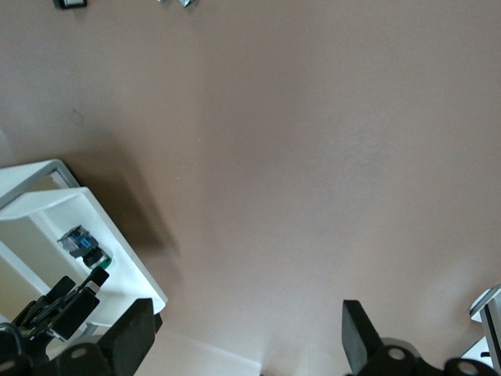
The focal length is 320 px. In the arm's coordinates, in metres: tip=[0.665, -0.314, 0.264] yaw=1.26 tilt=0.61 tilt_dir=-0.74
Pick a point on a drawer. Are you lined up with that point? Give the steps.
Drawer: at (124, 251)
Where the gripper would land, going straight down: (321, 116)
Offset right in the picture ≈ -0.271 m
Offset up in the picture ≈ -0.209 m
Picture right, in the arm's axes = (cos(yaw), sin(yaw)) = (cos(1.26), sin(1.26)) = (0.306, 0.952)
Picture up, in the arm's axes = (-sin(yaw), cos(yaw)) = (-0.952, 0.306)
Move = offset right * picture right + offset up * picture up = -0.271 * (0.306, 0.952) + (-0.209) * (-0.952, 0.306) = (0.116, -0.322) m
Goal = tip + move = (0.665, -0.314) + (0.116, -0.322) = (0.781, -0.636) m
Length of the move = sqrt(0.116^2 + (-0.322)^2) = 0.342 m
Lined up (within 0.02 m)? 0.342 >= 0.02, so no
